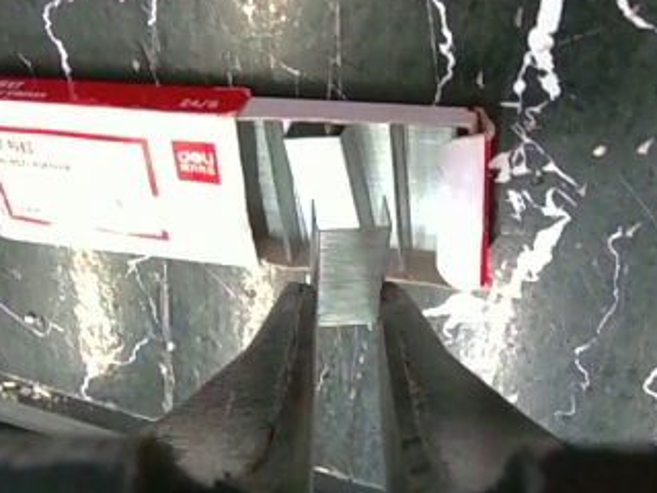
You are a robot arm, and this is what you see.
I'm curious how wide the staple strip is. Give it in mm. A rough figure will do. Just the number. 12
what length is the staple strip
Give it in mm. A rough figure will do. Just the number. 18
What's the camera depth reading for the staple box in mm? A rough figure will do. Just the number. 175
